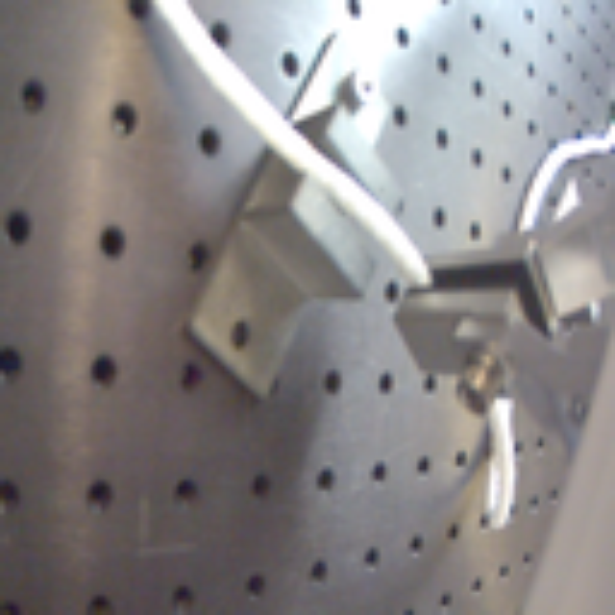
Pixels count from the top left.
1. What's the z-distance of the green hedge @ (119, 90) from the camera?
not in the image
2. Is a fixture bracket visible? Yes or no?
yes
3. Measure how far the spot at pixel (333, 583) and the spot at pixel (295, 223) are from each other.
4.0 inches
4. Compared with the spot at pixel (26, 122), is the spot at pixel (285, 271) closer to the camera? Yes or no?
no
